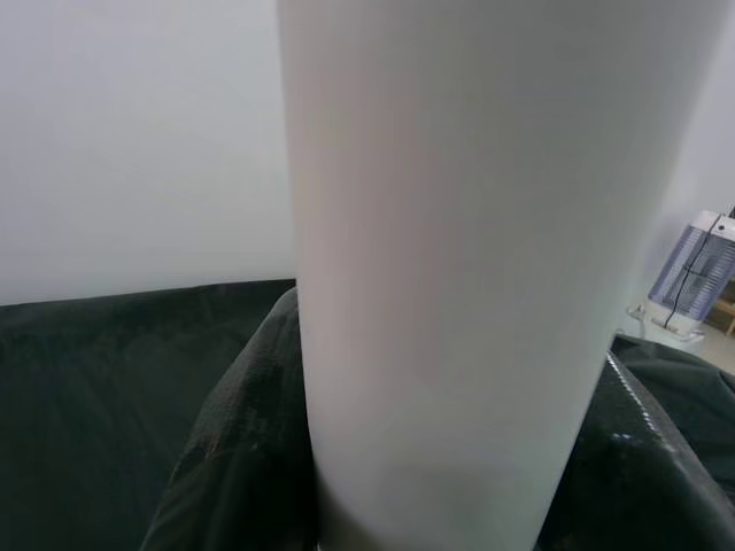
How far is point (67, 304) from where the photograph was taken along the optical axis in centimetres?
49.3

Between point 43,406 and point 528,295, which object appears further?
point 43,406

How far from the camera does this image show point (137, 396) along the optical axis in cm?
46.7

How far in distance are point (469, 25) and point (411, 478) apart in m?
0.050

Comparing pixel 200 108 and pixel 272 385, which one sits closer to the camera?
pixel 272 385

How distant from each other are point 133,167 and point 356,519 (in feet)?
1.666

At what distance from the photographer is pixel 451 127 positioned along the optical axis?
0.048 m

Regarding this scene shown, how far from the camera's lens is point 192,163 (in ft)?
1.692

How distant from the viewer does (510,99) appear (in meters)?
0.046

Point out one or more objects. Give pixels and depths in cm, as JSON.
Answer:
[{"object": "leg", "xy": [459, 265], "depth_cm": 5.4}]

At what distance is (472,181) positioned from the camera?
0.050m

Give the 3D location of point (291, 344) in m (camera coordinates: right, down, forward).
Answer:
(-0.012, 0.011, 0.070)

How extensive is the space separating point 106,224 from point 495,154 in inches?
20.82

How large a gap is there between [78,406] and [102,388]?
0.027m

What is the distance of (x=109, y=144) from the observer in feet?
1.507

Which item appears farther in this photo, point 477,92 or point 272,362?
point 272,362

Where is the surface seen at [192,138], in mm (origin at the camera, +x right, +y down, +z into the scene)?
(-196, -145, 505)

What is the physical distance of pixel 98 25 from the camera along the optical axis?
16.31 inches
